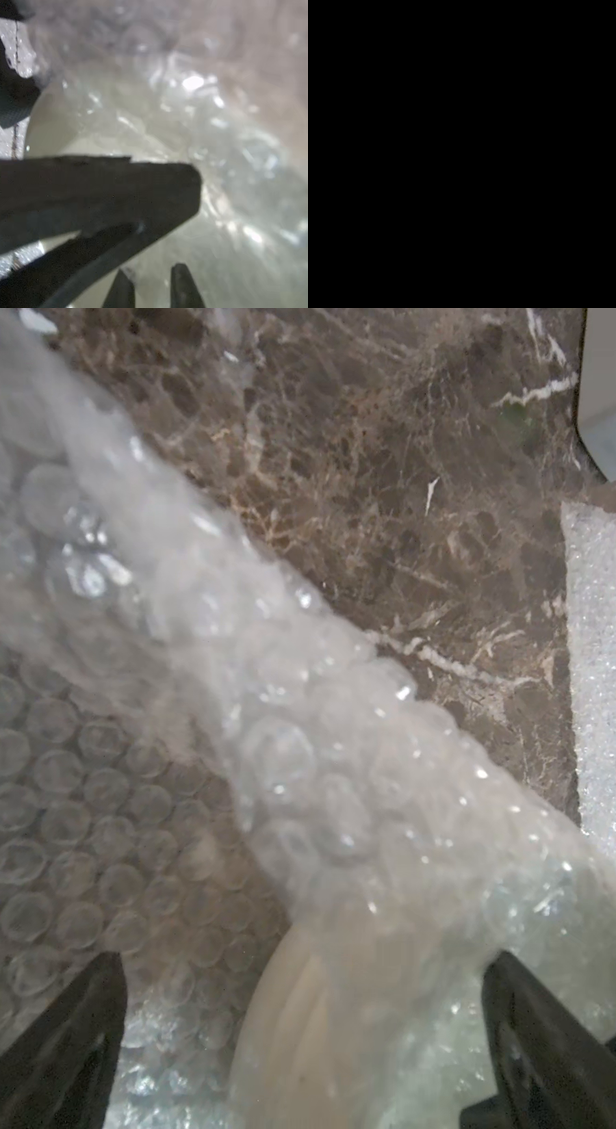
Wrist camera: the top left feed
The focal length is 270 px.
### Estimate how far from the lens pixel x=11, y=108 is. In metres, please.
About 0.123 metres

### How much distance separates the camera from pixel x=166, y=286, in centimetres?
About 12.4 centimetres

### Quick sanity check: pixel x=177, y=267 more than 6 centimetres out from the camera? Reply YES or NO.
YES

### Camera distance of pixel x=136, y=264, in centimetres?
About 13.2 centimetres

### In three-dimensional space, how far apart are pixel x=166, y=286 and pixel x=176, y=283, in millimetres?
About 42 millimetres

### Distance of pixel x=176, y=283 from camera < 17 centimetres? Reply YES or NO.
YES

